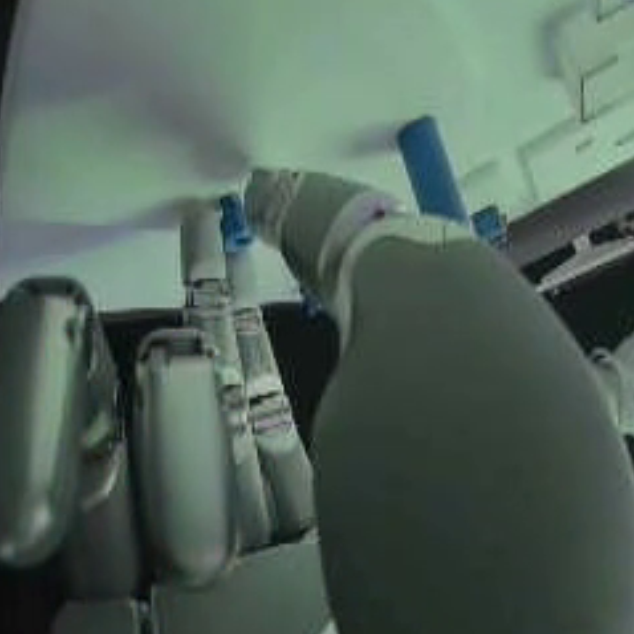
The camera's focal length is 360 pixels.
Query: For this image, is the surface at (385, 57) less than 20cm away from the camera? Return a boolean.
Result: True
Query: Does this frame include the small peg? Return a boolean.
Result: True
